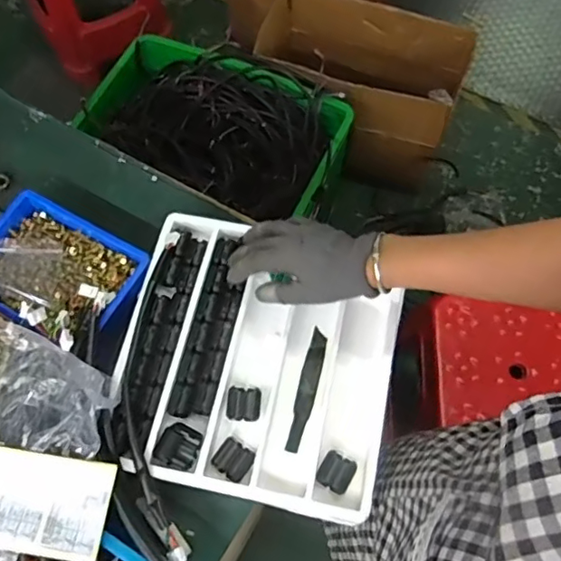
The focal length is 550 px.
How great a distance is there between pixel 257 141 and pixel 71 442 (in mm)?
926

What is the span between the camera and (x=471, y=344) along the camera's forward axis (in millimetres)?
979

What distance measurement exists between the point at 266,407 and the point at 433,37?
4.208 ft

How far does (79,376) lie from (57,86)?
4.358 feet

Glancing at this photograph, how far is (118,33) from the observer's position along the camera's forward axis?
1.683 metres

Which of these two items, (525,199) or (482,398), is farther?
(525,199)

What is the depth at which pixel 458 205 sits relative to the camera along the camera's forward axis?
5.299 ft

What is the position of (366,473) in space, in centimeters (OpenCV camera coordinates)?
(8.8, 19.8, 56.3)

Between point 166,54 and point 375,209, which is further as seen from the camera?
point 375,209

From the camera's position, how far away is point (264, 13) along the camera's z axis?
1593mm

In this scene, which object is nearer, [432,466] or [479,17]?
[432,466]

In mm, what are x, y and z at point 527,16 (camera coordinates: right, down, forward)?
(926, -990, 2060)

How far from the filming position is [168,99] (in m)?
1.284

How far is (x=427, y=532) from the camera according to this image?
422 mm

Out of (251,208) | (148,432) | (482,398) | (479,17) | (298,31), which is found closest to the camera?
(148,432)

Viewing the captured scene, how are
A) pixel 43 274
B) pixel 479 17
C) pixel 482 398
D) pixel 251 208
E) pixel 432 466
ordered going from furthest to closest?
pixel 479 17
pixel 251 208
pixel 482 398
pixel 43 274
pixel 432 466

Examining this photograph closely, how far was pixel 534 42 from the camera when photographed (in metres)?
2.023

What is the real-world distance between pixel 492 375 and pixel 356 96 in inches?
30.31

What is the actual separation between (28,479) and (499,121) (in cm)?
176.0

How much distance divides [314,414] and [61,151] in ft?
1.685

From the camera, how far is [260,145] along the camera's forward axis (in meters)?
1.311

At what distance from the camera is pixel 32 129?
796mm

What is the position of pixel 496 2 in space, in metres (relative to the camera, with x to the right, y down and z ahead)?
(0.817, -1.053, 2.078)
